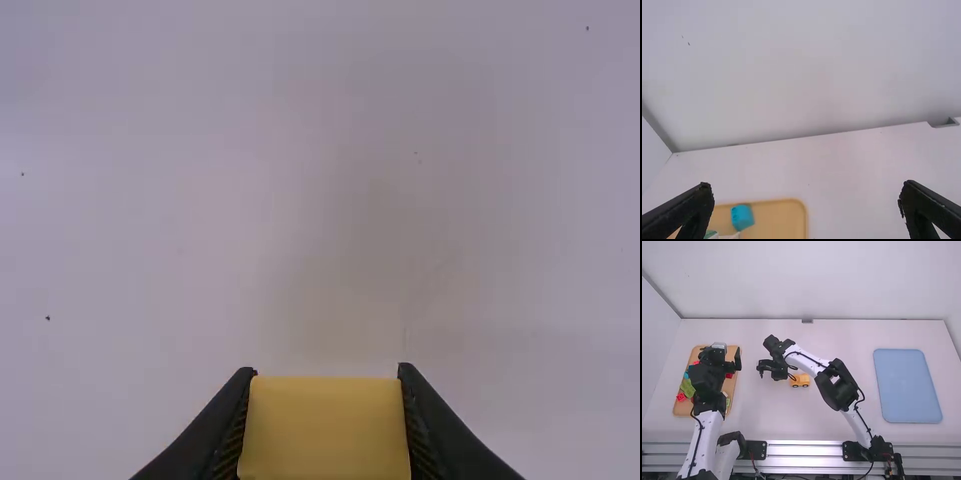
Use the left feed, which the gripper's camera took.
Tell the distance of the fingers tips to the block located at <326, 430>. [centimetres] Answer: About 1.9 cm straight-line.
